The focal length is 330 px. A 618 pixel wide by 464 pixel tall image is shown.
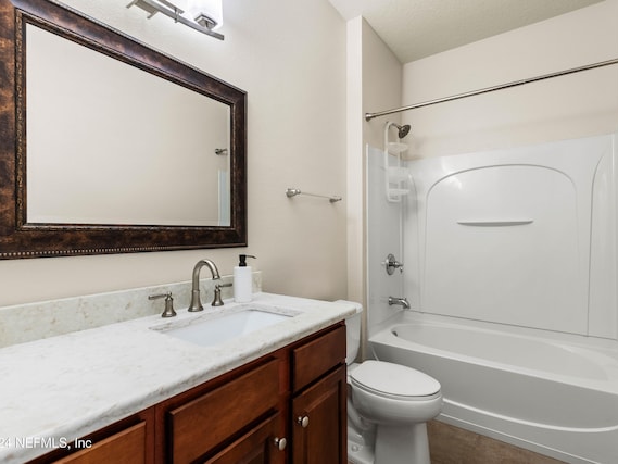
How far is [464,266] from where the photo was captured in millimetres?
2496

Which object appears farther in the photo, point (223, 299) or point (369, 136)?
point (369, 136)

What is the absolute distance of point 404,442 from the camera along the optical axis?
1.56m

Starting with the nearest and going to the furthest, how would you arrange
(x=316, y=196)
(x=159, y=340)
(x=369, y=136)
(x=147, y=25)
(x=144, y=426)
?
(x=144, y=426) → (x=159, y=340) → (x=147, y=25) → (x=316, y=196) → (x=369, y=136)

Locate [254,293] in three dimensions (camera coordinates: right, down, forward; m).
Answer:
(-0.24, 0.28, 1.46)

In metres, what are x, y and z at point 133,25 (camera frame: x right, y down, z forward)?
(-0.58, -0.68, 1.10)

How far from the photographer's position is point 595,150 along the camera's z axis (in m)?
2.06

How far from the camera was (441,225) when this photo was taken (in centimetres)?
260

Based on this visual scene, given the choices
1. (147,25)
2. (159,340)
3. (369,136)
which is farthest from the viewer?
(369,136)

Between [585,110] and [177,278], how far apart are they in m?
2.69

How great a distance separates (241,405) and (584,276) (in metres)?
2.37

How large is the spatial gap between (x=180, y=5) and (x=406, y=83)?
216 cm

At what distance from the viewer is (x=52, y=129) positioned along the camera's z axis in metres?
0.94

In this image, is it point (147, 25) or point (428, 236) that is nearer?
point (147, 25)

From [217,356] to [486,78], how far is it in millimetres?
2764

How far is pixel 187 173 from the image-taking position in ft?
4.22

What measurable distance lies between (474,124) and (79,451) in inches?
112

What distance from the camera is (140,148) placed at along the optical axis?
44.9 inches

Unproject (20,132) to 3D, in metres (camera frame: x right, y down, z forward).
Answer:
(-0.75, -0.26, 0.87)

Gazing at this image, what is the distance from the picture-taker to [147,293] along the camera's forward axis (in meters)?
1.10

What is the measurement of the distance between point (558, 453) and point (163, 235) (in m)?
2.08

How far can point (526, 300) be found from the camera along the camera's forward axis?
89.2 inches
